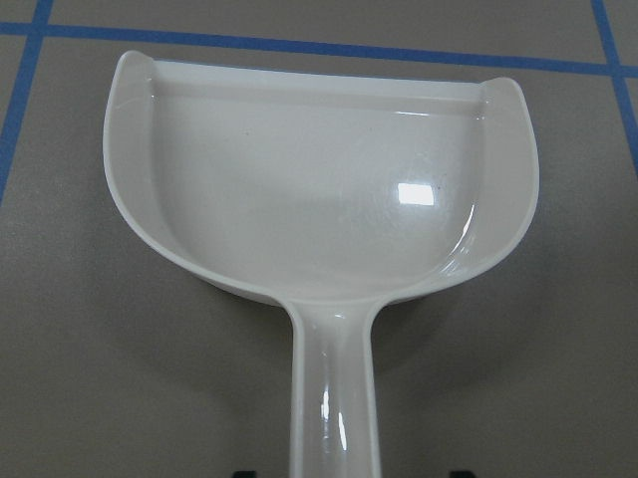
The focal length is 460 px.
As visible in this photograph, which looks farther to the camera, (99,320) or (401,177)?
(401,177)

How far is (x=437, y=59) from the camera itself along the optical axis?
315mm

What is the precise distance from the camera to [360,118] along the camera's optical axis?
277 millimetres

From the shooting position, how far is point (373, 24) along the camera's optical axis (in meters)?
0.322

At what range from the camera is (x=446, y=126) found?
0.917ft

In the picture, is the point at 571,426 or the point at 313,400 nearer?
the point at 313,400

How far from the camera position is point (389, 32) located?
0.321 metres

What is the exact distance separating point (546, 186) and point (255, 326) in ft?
0.645

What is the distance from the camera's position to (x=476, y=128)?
0.919 feet

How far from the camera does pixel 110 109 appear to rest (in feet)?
0.794

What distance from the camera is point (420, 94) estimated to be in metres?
0.281

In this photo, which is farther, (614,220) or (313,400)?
(614,220)

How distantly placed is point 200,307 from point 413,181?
138 millimetres

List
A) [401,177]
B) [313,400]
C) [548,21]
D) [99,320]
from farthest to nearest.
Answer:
1. [548,21]
2. [401,177]
3. [99,320]
4. [313,400]

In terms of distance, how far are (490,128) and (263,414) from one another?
0.206m

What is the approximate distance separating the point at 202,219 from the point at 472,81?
0.658ft

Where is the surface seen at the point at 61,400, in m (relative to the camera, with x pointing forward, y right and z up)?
(0.223, -0.125, -0.077)

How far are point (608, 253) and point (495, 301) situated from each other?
3.18 inches

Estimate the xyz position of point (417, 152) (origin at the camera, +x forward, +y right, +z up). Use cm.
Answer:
(27.4, 5.8, 5.3)

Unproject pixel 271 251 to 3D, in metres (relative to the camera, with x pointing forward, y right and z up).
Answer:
(0.250, -0.026, -0.005)

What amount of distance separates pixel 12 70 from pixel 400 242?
0.258 m

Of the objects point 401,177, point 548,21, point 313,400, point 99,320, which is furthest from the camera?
point 548,21

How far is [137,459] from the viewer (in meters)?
0.217
